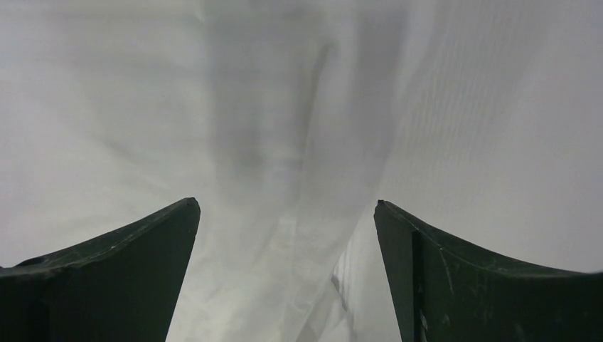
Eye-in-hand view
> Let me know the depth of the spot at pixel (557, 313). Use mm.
49 millimeters
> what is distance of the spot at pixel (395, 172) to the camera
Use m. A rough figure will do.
0.18 meters
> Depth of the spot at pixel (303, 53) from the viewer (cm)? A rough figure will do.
14 centimeters
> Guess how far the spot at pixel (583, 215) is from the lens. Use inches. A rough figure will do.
8 inches
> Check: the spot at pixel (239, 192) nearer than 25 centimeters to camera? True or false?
true
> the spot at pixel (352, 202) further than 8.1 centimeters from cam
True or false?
true
